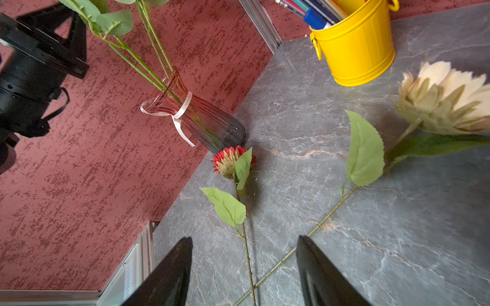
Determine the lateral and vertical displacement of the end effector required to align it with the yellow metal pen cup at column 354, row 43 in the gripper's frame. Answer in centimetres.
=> 15.9 to the right and 10.4 up
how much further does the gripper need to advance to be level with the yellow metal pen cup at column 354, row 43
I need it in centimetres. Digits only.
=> 22.2
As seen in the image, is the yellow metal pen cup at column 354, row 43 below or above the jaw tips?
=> above
